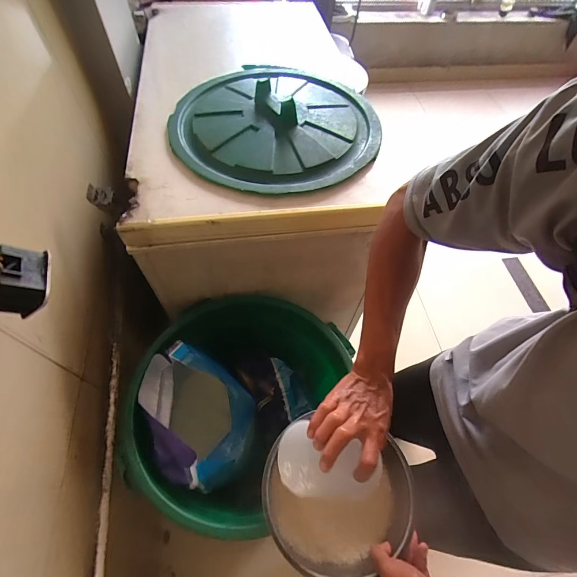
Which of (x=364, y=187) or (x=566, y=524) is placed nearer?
(x=566, y=524)

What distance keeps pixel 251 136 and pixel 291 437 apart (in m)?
0.63

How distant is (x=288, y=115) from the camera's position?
0.74m

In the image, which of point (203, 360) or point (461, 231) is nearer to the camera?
point (461, 231)

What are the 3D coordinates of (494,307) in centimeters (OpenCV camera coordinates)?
(43.3, 4.0, 67.4)

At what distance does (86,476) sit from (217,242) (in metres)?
0.52

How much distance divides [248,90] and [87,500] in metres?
0.96

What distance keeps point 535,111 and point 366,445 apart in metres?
0.39

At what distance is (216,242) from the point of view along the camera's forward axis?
66.4 centimetres

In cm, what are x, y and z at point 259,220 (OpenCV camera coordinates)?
(-5.7, -13.4, 63.7)

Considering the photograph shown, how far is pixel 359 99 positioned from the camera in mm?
865

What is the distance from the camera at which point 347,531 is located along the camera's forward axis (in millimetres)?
524

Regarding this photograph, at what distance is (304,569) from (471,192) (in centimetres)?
51.9

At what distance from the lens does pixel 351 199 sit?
668mm

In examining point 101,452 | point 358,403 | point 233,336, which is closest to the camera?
point 358,403

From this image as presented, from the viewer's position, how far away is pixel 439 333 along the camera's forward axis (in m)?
0.71

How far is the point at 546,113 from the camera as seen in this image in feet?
0.83

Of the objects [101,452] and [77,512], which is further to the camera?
[101,452]

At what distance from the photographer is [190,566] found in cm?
93.3

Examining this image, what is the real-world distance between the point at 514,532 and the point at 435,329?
373mm

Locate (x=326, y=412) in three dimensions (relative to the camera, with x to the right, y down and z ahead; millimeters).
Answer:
(51, 166, 428)

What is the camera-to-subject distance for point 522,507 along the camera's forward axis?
41.3 cm

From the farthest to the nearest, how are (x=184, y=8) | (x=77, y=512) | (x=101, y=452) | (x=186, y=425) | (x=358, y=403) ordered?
(x=184, y=8), (x=186, y=425), (x=101, y=452), (x=77, y=512), (x=358, y=403)
